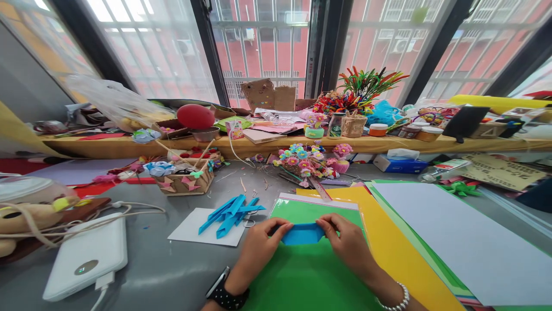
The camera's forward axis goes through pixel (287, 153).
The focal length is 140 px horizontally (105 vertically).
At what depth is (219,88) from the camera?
944mm

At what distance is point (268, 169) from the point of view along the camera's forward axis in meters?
0.53

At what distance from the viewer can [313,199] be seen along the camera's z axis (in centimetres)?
37.3

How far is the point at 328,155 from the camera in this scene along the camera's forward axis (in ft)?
1.96

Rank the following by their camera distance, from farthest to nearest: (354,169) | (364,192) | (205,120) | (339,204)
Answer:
(354,169) → (205,120) → (364,192) → (339,204)

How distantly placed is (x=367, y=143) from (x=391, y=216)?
31.6cm

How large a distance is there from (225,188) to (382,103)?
0.81 metres

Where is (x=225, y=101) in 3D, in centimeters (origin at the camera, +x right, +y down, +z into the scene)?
(-45.6, -50.4, 100.1)

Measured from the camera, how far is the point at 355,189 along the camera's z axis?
0.41 meters

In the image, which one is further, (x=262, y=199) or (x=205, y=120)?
(x=205, y=120)

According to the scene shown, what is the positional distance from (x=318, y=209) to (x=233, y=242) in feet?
0.65

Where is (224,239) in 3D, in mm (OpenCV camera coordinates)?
(-125, 227, 269)

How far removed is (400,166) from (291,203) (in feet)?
1.51

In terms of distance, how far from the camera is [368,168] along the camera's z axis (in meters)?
0.59

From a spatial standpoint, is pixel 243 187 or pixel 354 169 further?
pixel 354 169

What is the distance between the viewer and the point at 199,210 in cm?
33.8

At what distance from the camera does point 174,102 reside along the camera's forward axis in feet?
2.56

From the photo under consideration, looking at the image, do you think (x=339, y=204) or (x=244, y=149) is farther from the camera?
(x=244, y=149)

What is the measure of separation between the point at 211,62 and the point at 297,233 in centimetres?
122.0

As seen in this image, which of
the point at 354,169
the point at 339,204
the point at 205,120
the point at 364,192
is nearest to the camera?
the point at 339,204

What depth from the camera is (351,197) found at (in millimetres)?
382

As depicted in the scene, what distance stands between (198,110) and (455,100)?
1.62 metres

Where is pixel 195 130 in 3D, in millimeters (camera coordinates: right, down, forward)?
(-352, -118, 521)
